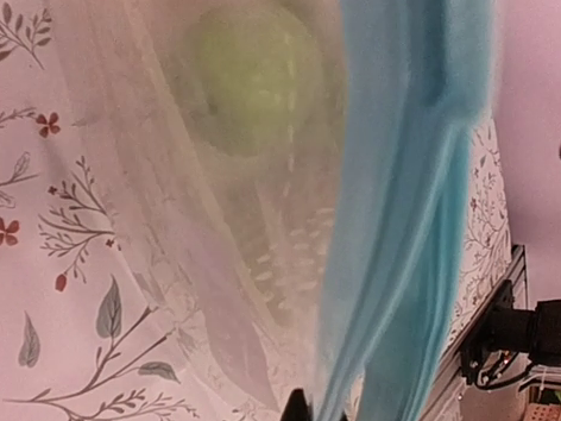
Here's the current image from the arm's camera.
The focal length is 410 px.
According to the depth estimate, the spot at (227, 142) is twenty centimetres from the camera.
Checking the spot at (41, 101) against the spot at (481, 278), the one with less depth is the spot at (41, 101).
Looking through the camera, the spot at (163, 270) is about twenty centimetres away.
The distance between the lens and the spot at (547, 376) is sixty-six centimetres.
